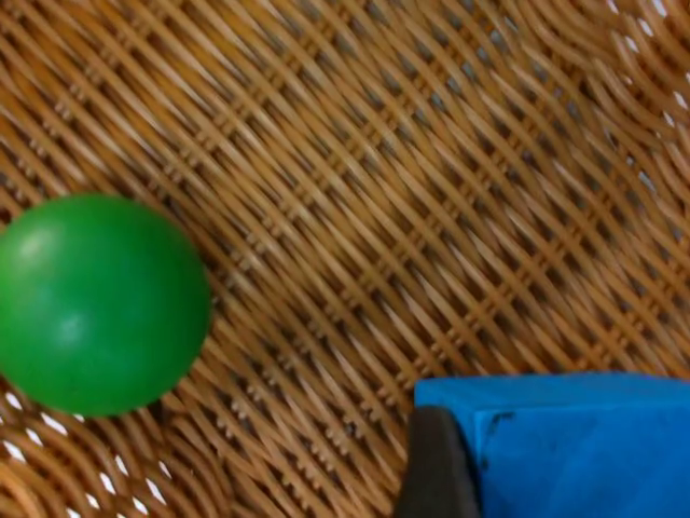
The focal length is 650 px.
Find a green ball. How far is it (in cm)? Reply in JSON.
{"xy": [100, 305], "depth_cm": 12.1}
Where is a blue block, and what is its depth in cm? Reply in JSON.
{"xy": [582, 445], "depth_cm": 11.1}
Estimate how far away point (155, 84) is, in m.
0.15
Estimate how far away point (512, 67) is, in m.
0.16
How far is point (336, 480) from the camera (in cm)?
16.1
